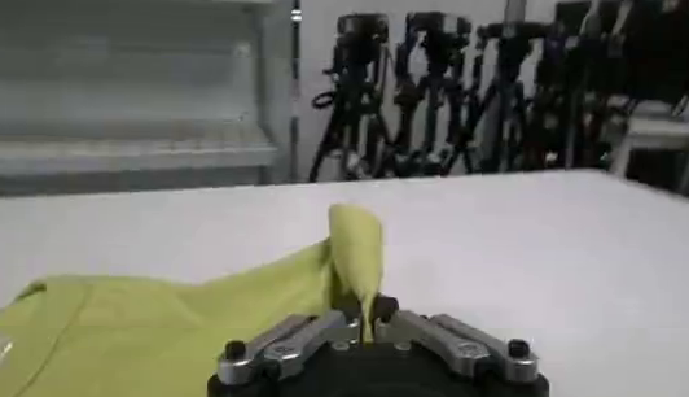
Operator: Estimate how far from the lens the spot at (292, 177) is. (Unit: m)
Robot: About 0.950 m
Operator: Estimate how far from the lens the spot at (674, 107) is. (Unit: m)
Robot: About 1.553 m
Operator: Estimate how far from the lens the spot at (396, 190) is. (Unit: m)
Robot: About 0.583 m
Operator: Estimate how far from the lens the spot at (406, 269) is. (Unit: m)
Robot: About 0.375 m
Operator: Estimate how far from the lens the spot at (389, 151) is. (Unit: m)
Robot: About 1.251 m
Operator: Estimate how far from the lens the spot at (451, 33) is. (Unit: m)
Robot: About 1.255 m
